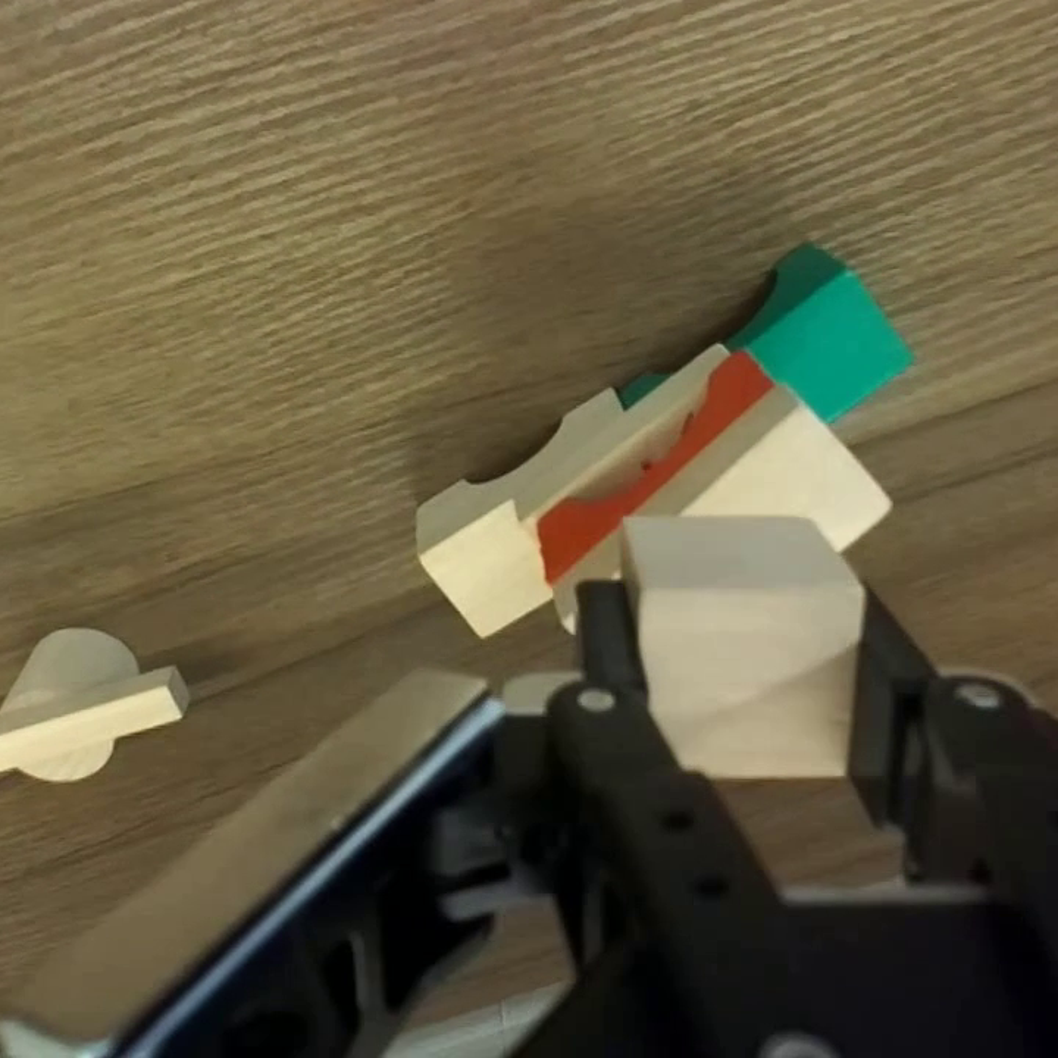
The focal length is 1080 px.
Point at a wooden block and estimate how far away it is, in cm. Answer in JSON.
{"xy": [745, 589], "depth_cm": 14.6}
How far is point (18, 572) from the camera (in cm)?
28.8
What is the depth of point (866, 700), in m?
0.14
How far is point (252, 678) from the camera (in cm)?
31.0
